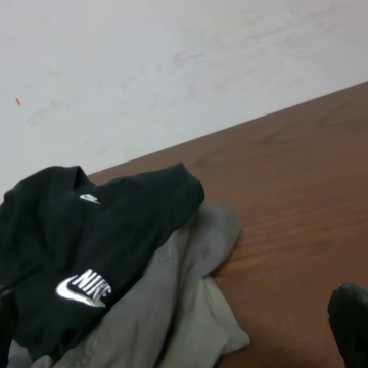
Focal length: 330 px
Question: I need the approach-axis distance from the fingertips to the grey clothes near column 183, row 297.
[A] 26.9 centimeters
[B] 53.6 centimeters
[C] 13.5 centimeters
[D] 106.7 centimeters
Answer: C

